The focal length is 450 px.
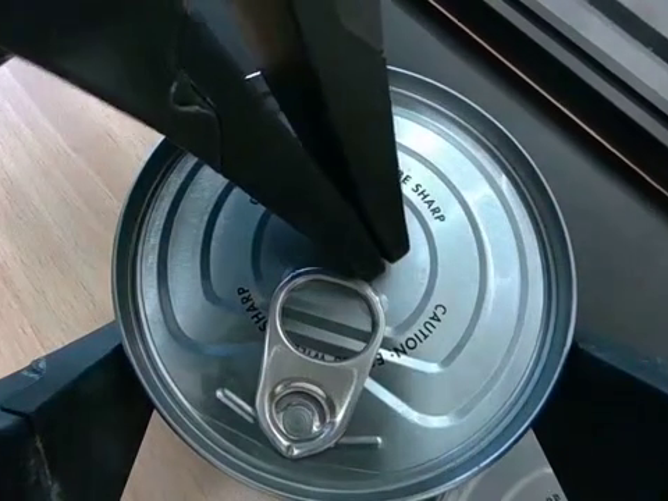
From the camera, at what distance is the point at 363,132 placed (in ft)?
0.23

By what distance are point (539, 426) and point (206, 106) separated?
0.09 metres

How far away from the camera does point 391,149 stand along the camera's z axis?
7.5 cm

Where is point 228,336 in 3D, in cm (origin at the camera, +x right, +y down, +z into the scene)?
(-2.0, 1.7, 8.6)

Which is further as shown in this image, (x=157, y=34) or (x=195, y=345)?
(x=195, y=345)

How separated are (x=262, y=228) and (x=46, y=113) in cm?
12.2

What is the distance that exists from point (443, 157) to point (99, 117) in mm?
127

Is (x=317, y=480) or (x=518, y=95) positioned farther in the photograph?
(x=518, y=95)

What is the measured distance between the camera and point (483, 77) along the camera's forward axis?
22.3 cm

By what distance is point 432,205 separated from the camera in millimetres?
94

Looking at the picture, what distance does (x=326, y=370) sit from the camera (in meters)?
0.08

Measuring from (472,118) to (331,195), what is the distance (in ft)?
0.14

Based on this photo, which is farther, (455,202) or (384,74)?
(455,202)

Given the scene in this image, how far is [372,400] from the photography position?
0.09 m

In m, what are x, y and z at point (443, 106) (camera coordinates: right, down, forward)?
(0.023, -0.031, 0.099)

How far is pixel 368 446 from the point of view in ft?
0.27

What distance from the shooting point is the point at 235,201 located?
0.09 metres
